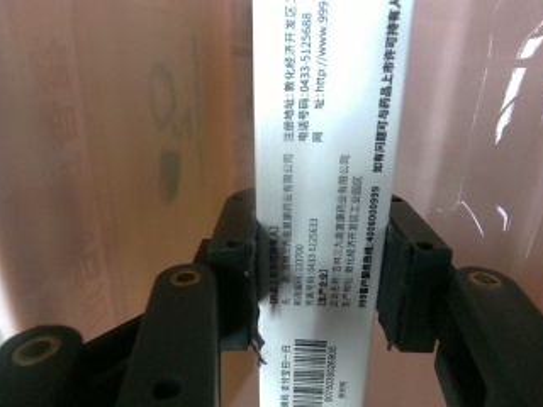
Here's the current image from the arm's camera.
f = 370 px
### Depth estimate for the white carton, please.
Approximately 75 millimeters

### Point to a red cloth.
Not in the image

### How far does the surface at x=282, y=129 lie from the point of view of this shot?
Approximately 76 millimeters

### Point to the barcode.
x=309, y=362

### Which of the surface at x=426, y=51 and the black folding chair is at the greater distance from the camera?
Not in this picture

